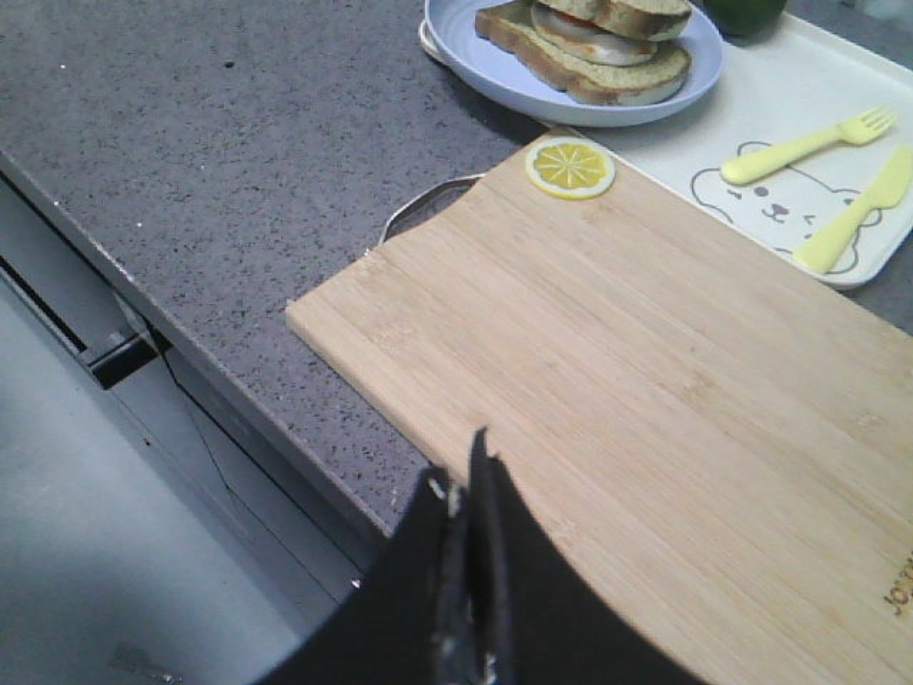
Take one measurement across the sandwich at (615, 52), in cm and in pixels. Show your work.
Physical span ≈ 13.0 cm
Edge pixels: (509, 52), (686, 52)
Span in the image = 686 − 509 = 177 px
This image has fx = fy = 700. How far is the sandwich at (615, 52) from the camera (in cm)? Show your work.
Depth = focal length × physical span ÷ span in the image = 700 × 13.0 ÷ 177 = 51.4 cm
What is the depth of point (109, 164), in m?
0.461
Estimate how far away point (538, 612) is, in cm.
7.2
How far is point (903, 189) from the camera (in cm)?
48.5
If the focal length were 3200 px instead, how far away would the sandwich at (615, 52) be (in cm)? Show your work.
Depth = focal length × physical span ÷ span in the image = 3200 × 13.0 ÷ 177 = 235.0 cm
